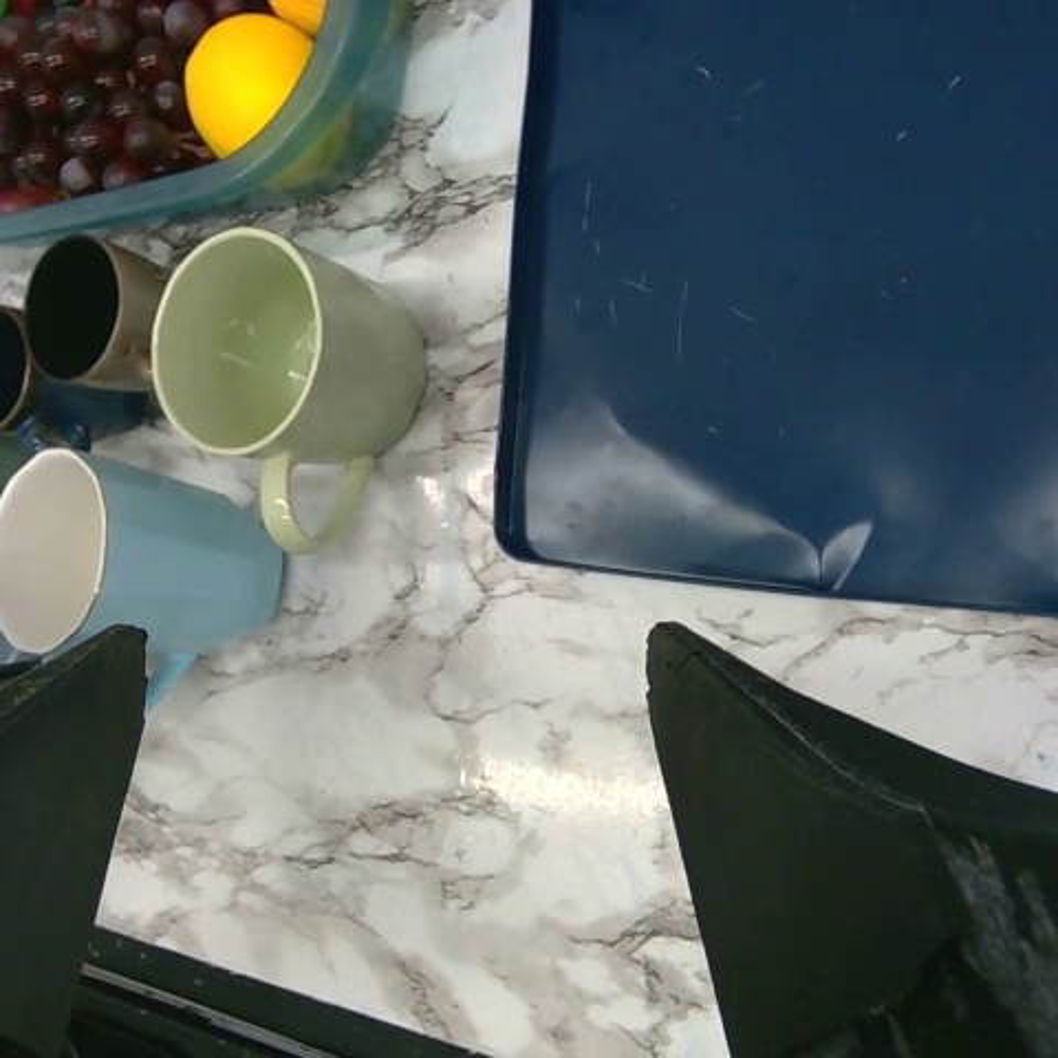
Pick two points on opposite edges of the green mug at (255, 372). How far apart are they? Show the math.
Actual span ≈ 11.0 cm
Endpoints: (157, 314), (384, 449)
Apparent span = √((384 − 157)² + (449 − 314)²) = 264 px
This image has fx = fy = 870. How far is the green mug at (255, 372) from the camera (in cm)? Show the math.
Distance = focal length × actual span ÷ apparent span = 870 × 11.0 ÷ 264 = 36.2 cm
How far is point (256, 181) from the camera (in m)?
0.341
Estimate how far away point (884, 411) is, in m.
0.298
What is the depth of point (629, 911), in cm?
34.5
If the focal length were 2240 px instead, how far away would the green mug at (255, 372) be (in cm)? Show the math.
Distance = focal length × actual span ÷ apparent span = 2240 × 11.0 ÷ 264 = 93.3 cm
